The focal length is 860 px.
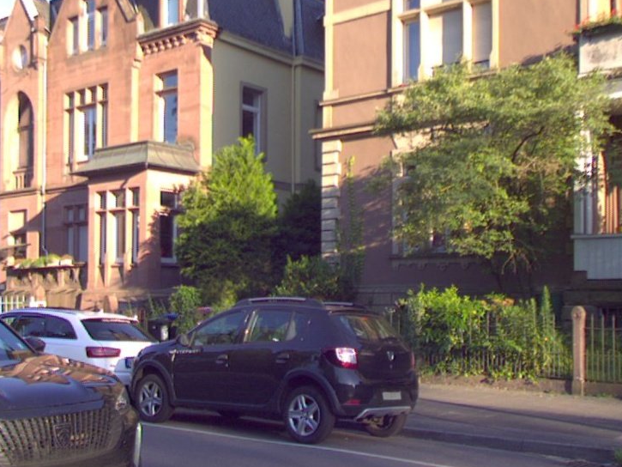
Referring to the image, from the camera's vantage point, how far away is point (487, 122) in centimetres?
1683

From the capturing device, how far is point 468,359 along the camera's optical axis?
615 inches

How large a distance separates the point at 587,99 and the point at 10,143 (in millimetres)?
24610

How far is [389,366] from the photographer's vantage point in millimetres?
9715

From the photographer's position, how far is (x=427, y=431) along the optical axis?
34.8 ft

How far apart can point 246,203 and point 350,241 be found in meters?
3.38

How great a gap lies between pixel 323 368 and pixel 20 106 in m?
27.0

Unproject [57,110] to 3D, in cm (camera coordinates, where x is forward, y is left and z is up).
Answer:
(3135, 938, 443)

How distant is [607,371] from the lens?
1427cm

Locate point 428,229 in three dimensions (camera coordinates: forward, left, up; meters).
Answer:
(17.94, -2.40, 0.06)

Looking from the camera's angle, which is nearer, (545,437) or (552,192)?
(545,437)

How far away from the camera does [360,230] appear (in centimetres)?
2186

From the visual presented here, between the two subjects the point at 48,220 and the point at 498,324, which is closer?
the point at 498,324

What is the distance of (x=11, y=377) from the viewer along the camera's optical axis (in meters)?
4.75

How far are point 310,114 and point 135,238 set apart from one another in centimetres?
885

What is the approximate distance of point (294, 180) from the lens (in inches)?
1224

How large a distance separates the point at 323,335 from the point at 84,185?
2231 cm

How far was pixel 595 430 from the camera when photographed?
10.5 m

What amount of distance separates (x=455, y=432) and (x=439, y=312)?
16.1ft

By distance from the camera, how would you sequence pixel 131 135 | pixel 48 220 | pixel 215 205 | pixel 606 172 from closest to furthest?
pixel 606 172, pixel 215 205, pixel 131 135, pixel 48 220

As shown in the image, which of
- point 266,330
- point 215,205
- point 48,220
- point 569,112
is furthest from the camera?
point 48,220

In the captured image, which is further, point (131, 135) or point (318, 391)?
point (131, 135)

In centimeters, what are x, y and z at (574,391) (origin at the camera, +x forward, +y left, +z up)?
(1359, -409, -241)
